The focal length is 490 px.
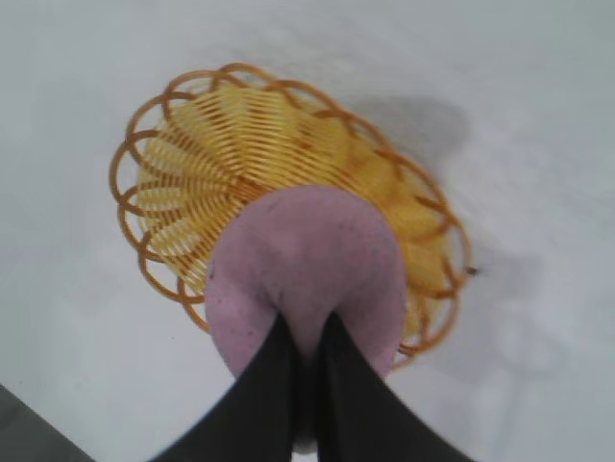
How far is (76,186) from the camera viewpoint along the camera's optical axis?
30.5 centimetres

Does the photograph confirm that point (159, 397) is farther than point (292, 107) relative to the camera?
Yes

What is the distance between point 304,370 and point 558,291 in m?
0.20

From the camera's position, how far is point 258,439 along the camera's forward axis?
70 millimetres

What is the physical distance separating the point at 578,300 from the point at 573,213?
0.05 m

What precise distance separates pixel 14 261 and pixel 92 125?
0.10 meters

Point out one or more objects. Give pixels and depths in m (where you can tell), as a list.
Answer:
- peach (307, 265)
- yellow woven basket (193, 173): 0.276 m

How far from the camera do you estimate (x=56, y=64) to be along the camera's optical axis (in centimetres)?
30.2

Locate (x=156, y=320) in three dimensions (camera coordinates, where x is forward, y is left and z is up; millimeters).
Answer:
(306, 96, -62)

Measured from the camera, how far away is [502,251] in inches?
10.35

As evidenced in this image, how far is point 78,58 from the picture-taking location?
0.981 ft

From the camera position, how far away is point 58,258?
31.0cm

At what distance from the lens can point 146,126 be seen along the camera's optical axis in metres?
0.29

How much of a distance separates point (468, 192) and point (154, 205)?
0.17 m

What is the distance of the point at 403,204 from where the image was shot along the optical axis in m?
0.26

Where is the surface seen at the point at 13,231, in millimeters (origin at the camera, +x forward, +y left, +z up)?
(314, 187, -7)

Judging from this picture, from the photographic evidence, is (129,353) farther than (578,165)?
Yes

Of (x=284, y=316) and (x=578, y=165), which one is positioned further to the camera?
(x=578, y=165)
